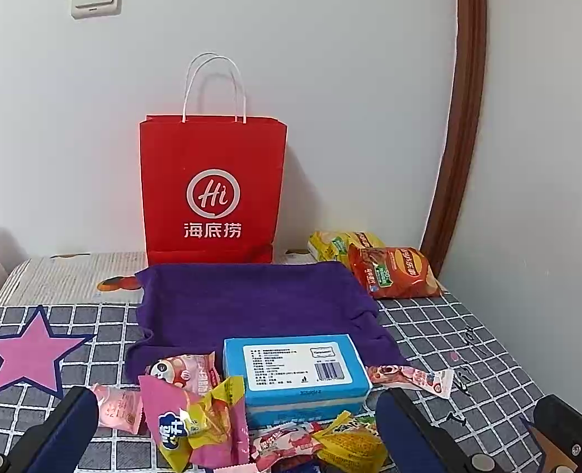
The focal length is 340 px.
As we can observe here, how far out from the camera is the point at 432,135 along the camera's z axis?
771 millimetres

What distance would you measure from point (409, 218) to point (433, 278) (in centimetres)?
24.2

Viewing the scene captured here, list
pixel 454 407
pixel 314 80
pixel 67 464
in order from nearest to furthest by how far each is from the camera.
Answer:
pixel 67 464 → pixel 454 407 → pixel 314 80

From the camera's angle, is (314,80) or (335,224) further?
(335,224)

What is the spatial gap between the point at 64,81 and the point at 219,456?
0.630 m

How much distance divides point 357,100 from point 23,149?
0.669 meters

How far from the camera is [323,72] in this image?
0.629m

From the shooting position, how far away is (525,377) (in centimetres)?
45.5

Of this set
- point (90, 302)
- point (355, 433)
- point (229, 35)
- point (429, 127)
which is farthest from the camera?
point (429, 127)

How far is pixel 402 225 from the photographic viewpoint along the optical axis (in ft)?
2.795

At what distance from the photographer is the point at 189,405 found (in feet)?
0.859

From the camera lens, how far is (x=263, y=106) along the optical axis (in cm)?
62.1

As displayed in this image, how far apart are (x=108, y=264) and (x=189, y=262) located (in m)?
0.170

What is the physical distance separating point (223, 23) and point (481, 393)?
73.7 centimetres

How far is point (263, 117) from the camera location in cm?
62.9

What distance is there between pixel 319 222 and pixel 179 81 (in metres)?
0.416

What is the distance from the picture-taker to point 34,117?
1.546ft

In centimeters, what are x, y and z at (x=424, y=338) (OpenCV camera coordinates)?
(22.5, 15.8, 51.7)

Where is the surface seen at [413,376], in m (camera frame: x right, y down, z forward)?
(0.167, 0.175, 0.404)

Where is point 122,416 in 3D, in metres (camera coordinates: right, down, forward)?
(-0.171, 0.182, 0.283)

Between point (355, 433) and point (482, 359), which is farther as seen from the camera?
point (482, 359)

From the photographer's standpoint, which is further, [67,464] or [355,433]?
[355,433]

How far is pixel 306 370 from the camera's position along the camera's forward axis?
34.8 centimetres
